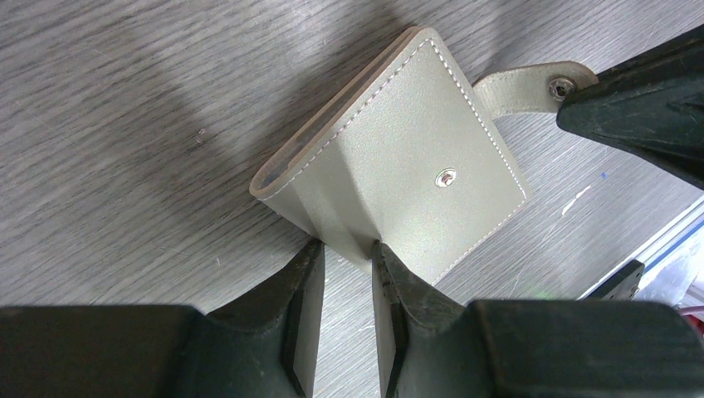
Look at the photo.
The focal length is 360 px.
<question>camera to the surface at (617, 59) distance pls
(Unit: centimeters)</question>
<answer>about 18.9 centimeters</answer>
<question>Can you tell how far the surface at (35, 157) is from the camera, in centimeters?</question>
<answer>about 9.0 centimeters</answer>
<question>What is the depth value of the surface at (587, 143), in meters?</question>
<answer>about 0.217 meters</answer>
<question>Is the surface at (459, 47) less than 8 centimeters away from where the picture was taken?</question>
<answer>no</answer>
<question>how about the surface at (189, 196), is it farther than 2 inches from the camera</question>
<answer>yes</answer>
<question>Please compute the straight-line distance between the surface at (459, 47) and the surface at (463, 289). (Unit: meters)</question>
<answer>about 0.151 meters</answer>
